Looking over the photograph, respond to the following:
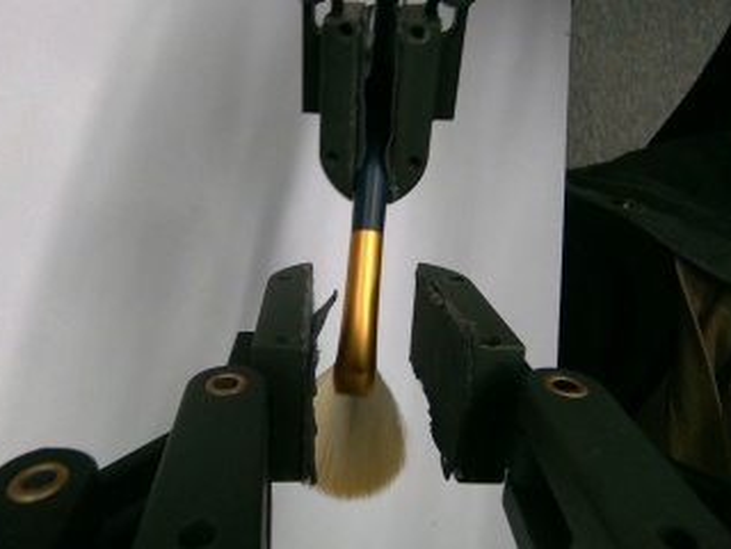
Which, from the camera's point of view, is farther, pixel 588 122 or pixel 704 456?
pixel 588 122

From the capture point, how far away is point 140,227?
21.5 centimetres

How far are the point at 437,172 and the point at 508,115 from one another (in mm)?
47

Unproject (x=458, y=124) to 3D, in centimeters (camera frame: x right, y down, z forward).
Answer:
(4.3, -7.1, 24.1)

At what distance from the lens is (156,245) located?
0.213 meters

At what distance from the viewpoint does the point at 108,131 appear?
0.739ft

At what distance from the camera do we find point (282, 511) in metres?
0.191

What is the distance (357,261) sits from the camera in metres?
0.113

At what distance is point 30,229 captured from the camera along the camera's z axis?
0.210 meters

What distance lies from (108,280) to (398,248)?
0.421 feet

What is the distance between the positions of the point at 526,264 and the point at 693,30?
107.1 cm

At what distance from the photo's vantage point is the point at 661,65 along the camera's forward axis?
975mm

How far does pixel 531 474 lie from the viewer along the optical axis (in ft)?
0.240

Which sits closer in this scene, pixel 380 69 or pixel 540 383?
pixel 540 383

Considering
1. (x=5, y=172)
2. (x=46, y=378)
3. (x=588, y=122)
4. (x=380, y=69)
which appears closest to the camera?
(x=380, y=69)

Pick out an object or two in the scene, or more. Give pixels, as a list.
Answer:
- makeup brush [364, 300]

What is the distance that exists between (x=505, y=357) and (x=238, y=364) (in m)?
0.042

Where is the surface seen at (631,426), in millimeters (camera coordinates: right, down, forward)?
(34, 19, 66)
